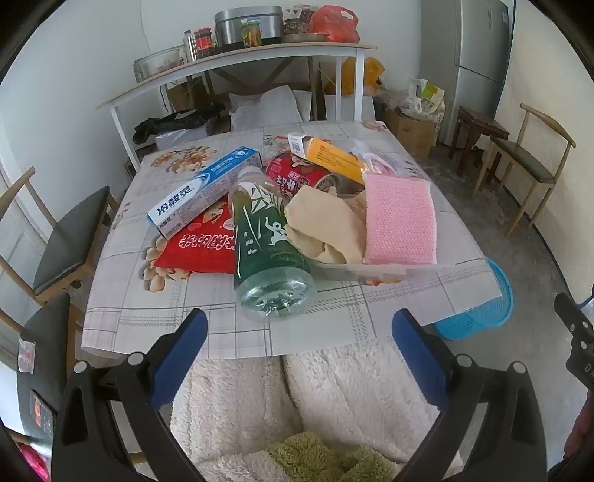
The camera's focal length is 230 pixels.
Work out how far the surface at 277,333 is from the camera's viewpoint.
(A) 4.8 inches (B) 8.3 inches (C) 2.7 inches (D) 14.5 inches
(B)

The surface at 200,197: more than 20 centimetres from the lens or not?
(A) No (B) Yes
(B)

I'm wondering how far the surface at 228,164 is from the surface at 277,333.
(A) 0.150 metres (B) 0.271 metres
(B)

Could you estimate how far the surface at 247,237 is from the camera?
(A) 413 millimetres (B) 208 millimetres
(B)

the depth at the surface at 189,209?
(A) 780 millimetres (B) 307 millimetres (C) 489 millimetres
(B)

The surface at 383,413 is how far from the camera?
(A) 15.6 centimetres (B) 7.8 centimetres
(A)

